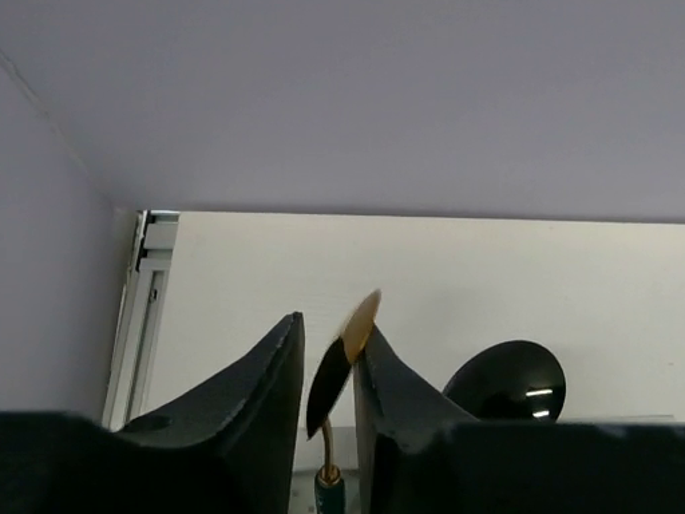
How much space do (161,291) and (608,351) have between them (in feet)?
1.05

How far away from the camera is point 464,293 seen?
36.7cm

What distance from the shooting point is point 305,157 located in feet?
1.12

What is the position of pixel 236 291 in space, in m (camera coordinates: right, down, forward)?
(-0.076, 0.024, 0.372)

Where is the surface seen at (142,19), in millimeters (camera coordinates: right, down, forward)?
(-95, -112, 248)

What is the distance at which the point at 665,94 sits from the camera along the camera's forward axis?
0.896 ft

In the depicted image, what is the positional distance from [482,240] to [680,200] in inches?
5.45

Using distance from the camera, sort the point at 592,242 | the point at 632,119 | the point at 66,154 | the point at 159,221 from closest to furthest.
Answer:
1. the point at 632,119
2. the point at 66,154
3. the point at 592,242
4. the point at 159,221

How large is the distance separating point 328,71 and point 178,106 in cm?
9.2

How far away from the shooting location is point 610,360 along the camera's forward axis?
34.5cm

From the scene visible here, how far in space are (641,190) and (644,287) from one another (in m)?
0.07

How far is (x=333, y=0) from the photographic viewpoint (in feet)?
0.77

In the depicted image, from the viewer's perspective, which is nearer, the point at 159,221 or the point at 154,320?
the point at 154,320

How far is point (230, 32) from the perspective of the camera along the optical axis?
252 mm

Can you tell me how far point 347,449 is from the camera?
1.027 ft

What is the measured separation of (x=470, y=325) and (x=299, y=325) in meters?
0.24

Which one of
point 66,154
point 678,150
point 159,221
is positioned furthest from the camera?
point 159,221

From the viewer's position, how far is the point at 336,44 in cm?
25.6

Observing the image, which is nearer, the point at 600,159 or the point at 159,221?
the point at 600,159

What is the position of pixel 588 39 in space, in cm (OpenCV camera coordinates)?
(11.5, -10.2, 24.4)

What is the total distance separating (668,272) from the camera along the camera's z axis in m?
0.37

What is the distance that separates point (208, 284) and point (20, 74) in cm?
16.9

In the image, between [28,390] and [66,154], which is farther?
[66,154]
